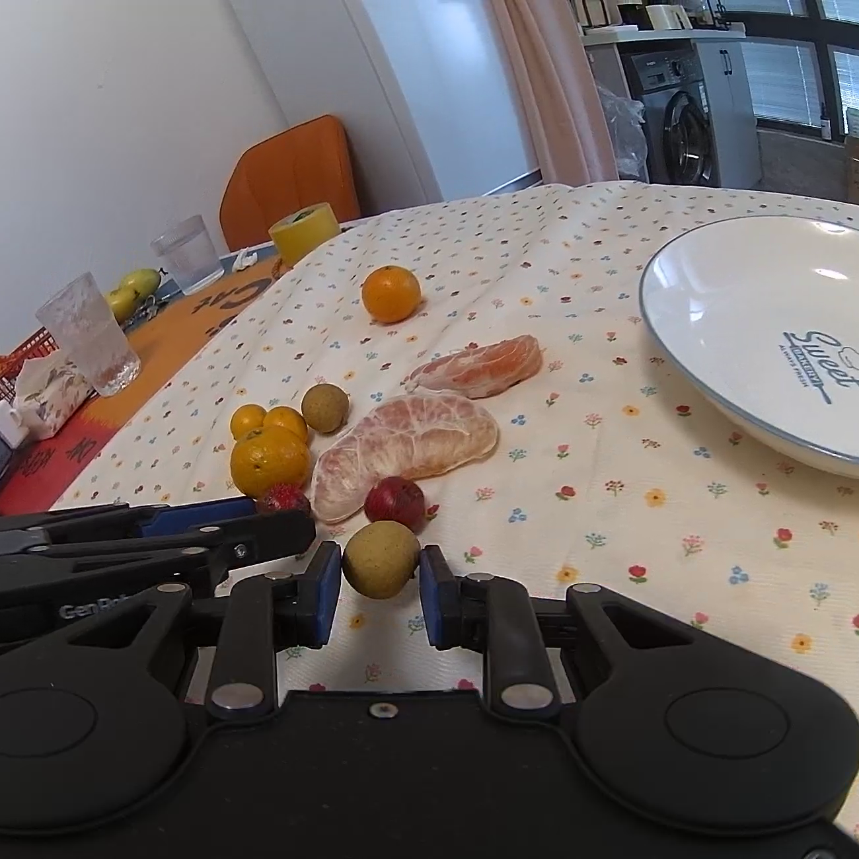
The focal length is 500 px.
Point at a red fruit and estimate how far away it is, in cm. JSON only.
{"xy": [396, 499], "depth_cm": 19.0}
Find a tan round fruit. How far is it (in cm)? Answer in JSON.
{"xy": [382, 553], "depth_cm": 13.5}
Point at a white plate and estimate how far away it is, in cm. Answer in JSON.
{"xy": [778, 314], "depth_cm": 19.4}
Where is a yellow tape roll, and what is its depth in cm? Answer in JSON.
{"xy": [297, 234], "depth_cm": 52.2}
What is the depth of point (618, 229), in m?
0.34
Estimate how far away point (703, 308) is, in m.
0.21
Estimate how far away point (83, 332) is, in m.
0.43
